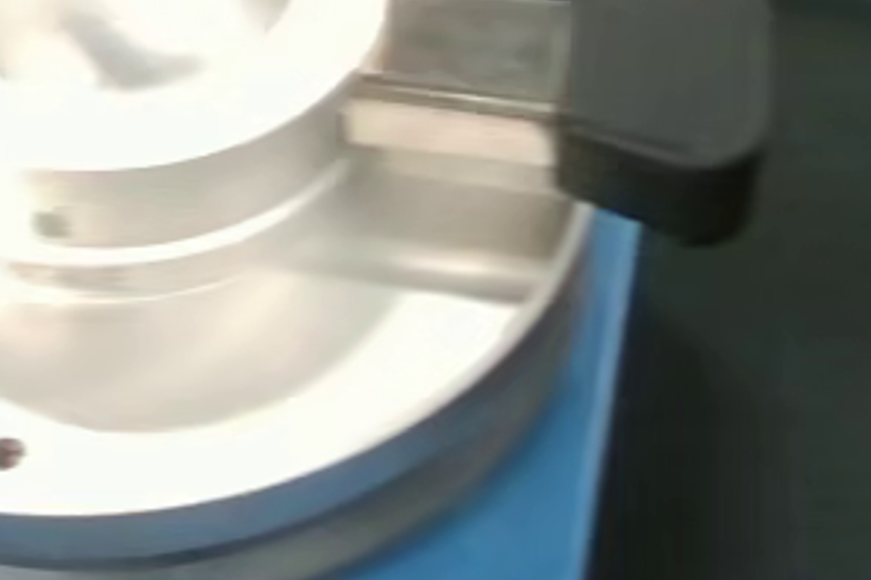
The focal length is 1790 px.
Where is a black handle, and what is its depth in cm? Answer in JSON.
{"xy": [666, 101], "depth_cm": 25.8}
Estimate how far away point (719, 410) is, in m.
0.36
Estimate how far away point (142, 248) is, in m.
0.25
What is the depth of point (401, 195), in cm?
26.9
